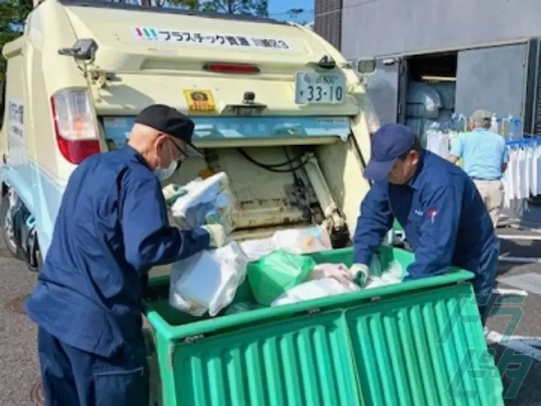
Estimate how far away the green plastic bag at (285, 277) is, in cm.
277.1
